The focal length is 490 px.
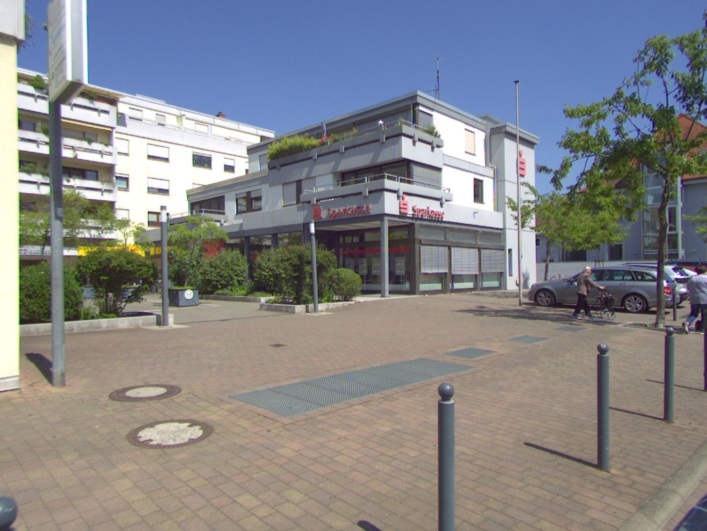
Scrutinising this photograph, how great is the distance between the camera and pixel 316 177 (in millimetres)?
26384

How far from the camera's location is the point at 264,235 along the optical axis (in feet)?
91.4

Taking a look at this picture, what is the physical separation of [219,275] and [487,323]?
650 inches

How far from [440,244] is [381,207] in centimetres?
434

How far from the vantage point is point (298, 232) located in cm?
2651

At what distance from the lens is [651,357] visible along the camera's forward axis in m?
8.46

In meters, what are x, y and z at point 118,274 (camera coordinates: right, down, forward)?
(-6.29, 0.23, 12.59)

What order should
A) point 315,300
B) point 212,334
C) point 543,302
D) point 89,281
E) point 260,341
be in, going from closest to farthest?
point 260,341, point 212,334, point 89,281, point 315,300, point 543,302

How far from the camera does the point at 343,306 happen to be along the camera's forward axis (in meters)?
17.6

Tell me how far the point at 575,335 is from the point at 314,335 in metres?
5.63

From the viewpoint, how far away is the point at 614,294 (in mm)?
16593

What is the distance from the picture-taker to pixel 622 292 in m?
16.4

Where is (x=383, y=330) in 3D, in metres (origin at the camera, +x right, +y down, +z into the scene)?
(0.68, 1.42, 11.11)

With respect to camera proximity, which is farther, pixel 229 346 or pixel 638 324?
pixel 638 324

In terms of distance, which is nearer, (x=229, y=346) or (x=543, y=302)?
(x=229, y=346)

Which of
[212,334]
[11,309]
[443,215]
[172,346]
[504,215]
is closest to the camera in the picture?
[11,309]

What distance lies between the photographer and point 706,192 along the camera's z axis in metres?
34.8

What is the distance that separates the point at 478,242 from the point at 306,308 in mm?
13319

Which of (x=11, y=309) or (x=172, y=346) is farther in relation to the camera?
(x=172, y=346)

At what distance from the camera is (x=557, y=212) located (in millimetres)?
20218

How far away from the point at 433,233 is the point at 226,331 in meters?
14.9

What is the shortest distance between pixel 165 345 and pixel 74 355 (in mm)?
1525

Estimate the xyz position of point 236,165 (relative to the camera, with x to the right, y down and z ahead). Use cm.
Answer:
(-1110, -905, 4511)
